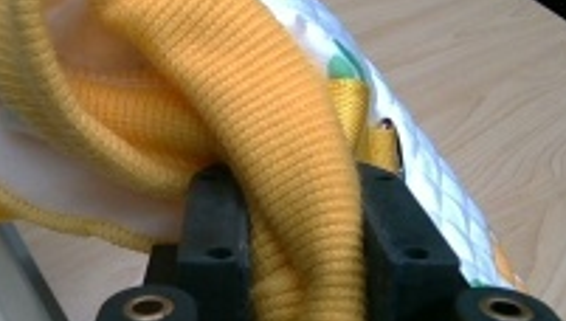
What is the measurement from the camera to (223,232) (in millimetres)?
80

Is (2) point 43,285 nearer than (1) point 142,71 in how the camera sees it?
No

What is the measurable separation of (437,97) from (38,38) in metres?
0.405

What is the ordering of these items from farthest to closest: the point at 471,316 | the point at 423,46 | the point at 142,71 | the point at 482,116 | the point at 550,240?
the point at 423,46, the point at 482,116, the point at 550,240, the point at 142,71, the point at 471,316

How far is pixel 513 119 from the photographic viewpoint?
0.462m

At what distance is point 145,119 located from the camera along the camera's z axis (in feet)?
0.314

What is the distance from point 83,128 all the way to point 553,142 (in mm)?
423

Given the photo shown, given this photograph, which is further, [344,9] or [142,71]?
[344,9]

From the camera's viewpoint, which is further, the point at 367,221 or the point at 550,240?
the point at 550,240

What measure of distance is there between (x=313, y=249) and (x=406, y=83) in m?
0.398

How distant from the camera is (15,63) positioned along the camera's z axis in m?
0.089

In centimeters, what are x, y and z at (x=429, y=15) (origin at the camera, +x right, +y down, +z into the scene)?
(12.4, -12.4, 53.8)

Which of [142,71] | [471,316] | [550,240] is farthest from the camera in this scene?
[550,240]

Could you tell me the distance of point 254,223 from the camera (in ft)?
0.301

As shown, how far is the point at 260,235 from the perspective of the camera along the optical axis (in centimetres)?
9.1

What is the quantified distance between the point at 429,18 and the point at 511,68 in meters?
0.080

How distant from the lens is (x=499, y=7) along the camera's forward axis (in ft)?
1.868

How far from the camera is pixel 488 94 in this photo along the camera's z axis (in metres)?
0.477

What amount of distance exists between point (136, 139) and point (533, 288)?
319 millimetres

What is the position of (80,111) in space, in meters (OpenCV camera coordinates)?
(-0.031, -0.008, 0.092)

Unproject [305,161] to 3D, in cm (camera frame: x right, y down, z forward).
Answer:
(0.3, 0.0, 8.8)

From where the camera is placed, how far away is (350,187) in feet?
0.291
